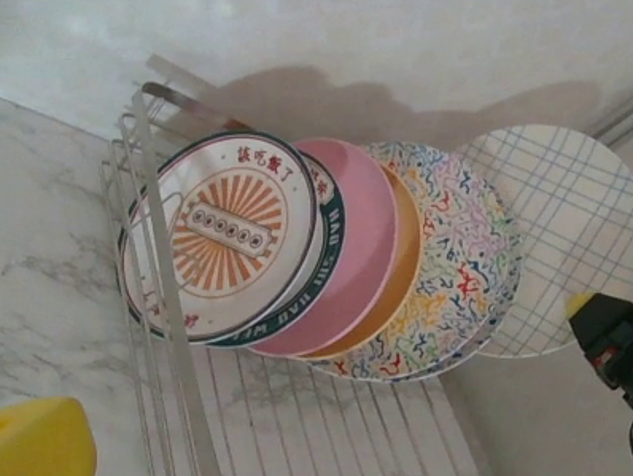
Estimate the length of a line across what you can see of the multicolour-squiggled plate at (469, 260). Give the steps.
Real size ≈ 22.9 cm
Edges: (400, 378), (457, 156)
Size in the image = √((457 - 400)² + (378 - 156)²) = 229 px
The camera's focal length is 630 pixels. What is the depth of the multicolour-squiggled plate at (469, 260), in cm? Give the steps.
Depth = focal length · real size / size in the image = 630 · 22.9 / 229 = 63.0 cm
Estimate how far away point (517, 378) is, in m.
0.847
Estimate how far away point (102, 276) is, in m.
0.509
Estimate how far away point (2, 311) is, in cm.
42.5
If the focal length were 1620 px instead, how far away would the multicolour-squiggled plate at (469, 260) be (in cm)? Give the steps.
Depth = focal length · real size / size in the image = 1620 · 22.9 / 229 = 162.0 cm
